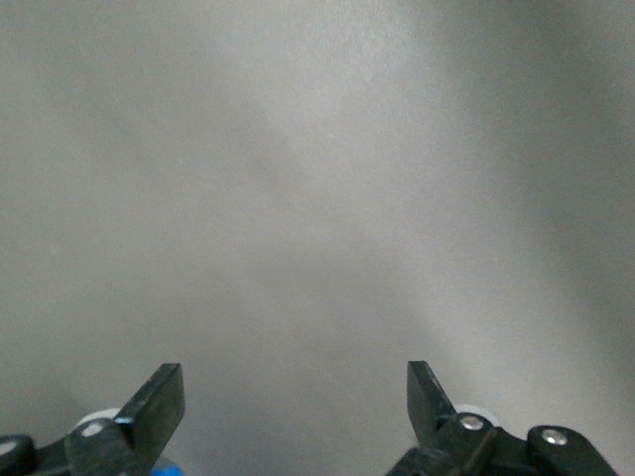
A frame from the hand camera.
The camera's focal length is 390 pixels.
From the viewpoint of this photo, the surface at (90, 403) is 15.5 in away.
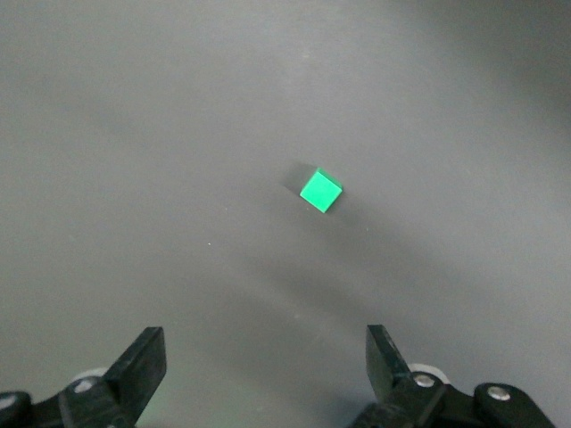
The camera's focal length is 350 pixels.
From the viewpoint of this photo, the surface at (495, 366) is 18.7 in away.
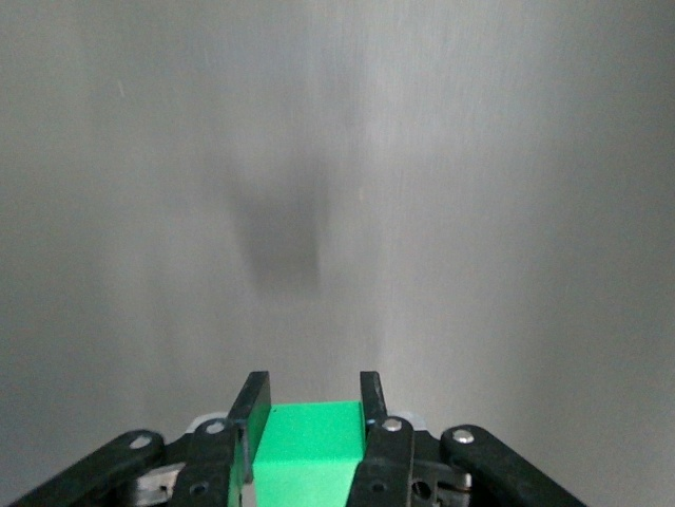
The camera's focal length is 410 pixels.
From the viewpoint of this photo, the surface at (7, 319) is 9.3 in away.
